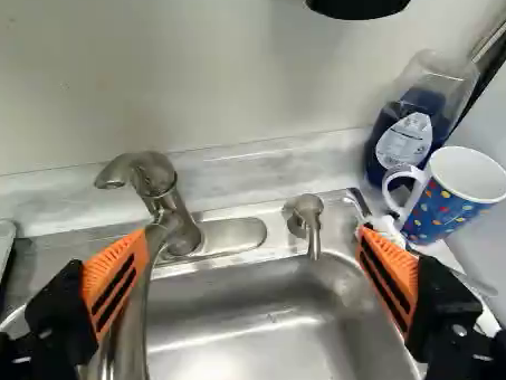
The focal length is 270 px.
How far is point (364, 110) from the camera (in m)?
0.418
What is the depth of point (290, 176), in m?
0.472
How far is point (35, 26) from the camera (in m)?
0.254
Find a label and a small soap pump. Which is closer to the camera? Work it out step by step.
Label: at (403, 144), depth ≈ 37.0 cm
Small soap pump: at (421, 112), depth ≈ 33.0 cm
Depths: 33.0 < 37.0
Answer: small soap pump
